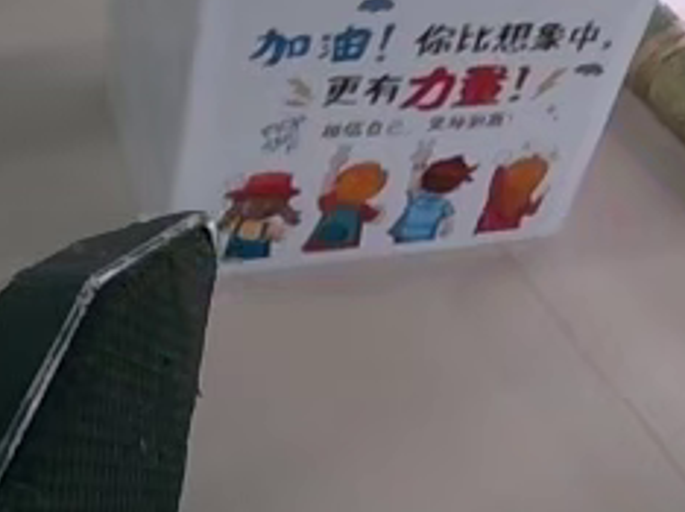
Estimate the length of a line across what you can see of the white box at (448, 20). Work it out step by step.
Real size ≈ 21.7 cm
Endpoints: (111, 3), (640, 31)
Apparent size = √((640 - 111)² + (31 - 3)²) = 530 px
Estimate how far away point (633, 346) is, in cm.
47.7
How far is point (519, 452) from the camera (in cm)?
41.8
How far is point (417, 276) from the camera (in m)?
0.474
